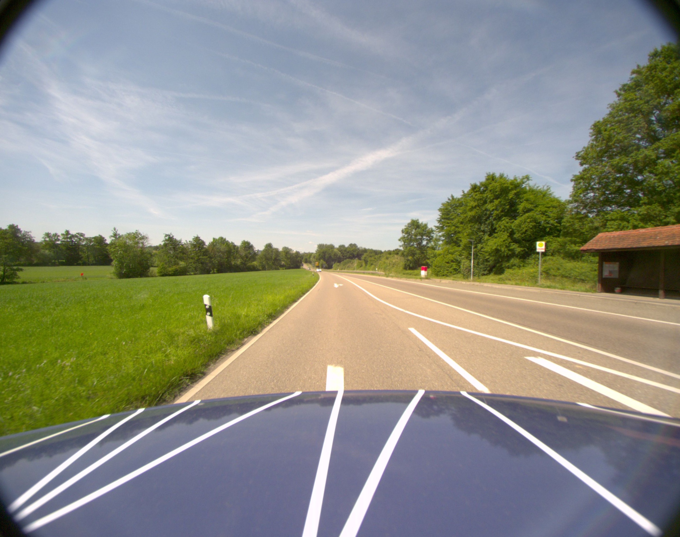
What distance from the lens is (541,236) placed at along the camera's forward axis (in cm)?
2375

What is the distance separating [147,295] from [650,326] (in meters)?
21.0

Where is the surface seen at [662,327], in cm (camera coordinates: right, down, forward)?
(805, 141, 599)

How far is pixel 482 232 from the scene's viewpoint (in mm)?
24787

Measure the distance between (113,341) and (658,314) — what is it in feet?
50.7

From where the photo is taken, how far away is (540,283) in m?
16.3

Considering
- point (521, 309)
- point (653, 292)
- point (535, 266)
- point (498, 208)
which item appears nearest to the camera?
point (521, 309)

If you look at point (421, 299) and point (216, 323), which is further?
point (421, 299)

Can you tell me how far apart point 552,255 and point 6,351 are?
2786 cm

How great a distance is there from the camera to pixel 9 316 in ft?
26.3

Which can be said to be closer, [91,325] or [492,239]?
[91,325]

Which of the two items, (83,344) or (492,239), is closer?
(83,344)

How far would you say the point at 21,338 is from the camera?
537 centimetres

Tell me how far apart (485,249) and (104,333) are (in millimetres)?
27687

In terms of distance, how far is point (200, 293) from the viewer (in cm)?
1533

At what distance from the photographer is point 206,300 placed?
11.7 m

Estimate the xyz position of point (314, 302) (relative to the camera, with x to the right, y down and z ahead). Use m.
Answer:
(-1.31, 1.55, 11.69)

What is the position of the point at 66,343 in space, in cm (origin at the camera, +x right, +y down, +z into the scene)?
(-593, 156, 516)

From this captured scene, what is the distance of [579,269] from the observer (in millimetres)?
15199

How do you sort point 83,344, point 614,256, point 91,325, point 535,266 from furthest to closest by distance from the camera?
1. point 535,266
2. point 614,256
3. point 91,325
4. point 83,344

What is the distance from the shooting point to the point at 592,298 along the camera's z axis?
10547 mm

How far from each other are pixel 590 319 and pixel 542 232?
60.5 ft

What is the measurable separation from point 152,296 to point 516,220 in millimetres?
27487
